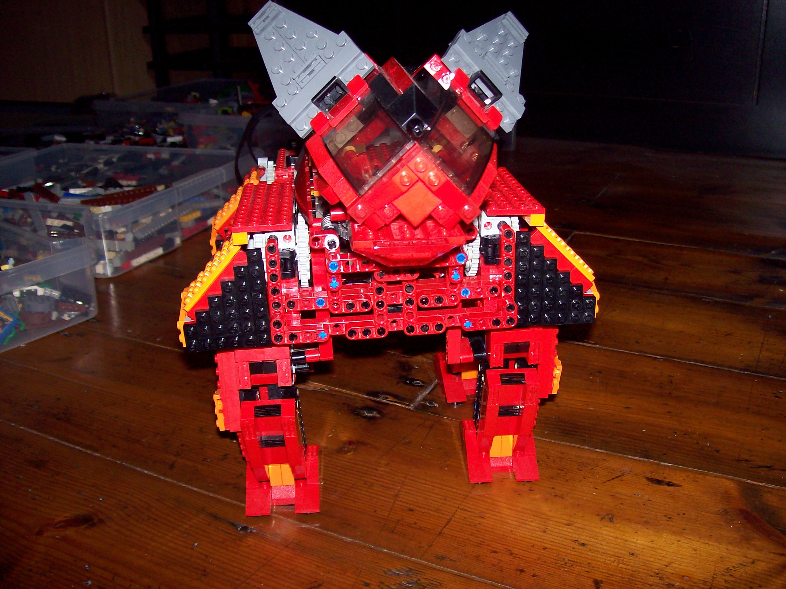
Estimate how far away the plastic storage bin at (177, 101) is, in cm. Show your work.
Opposite edges: (97, 119), (258, 90)
Real size ≈ 37.3 cm
Size in the image = √((258 − 97)² + (119 − 90)²) = 164 px
Focal length ≈ 820 px
Distance from the camera = focal length × real size / size in the image = 820 × 37.3 / 164 = 186.5 cm
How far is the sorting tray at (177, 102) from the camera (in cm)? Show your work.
Opposite edges: (98, 125), (260, 93)
Real size ≈ 37.7 cm
Size in the image = √((260 − 98)² + (125 − 93)²) = 165 px
Distance from the camera = focal length × real size / size in the image = 820 × 37.7 / 165 = 187.4 cm
